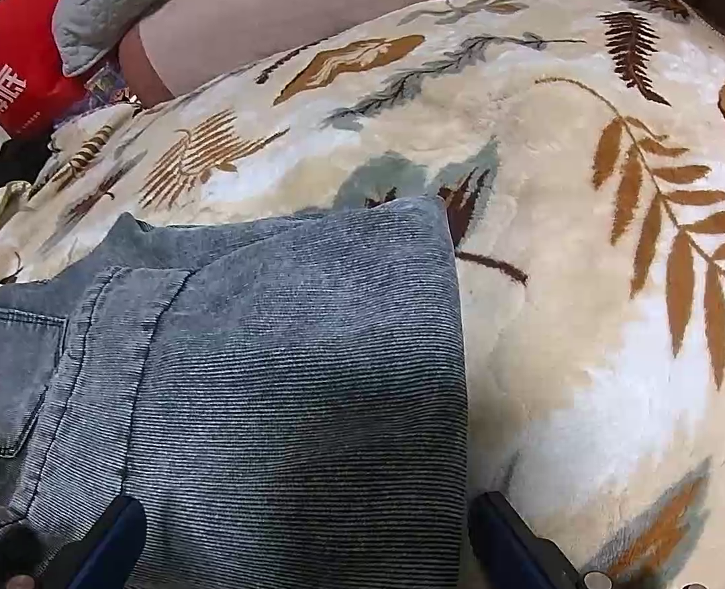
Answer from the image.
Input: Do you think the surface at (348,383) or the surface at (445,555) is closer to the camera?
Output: The surface at (445,555)
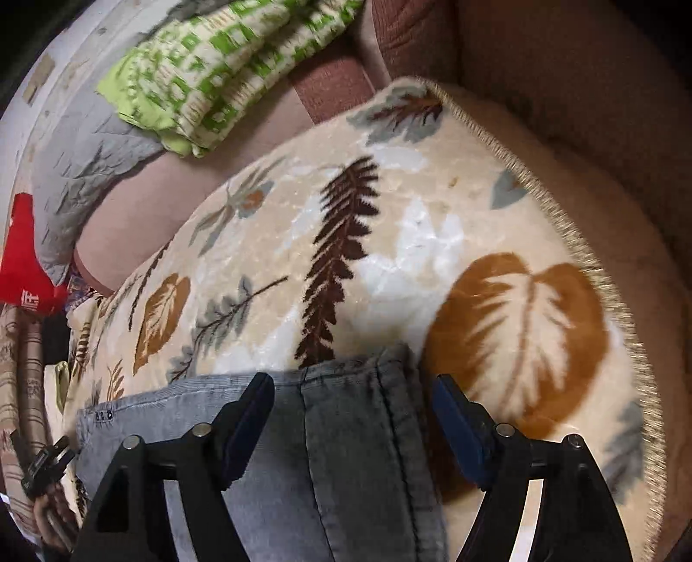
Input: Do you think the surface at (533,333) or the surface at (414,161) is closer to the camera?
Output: The surface at (533,333)
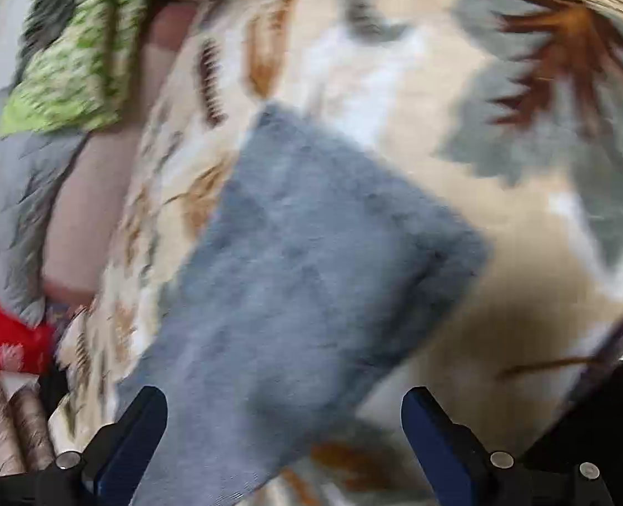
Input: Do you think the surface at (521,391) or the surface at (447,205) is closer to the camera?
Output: The surface at (521,391)
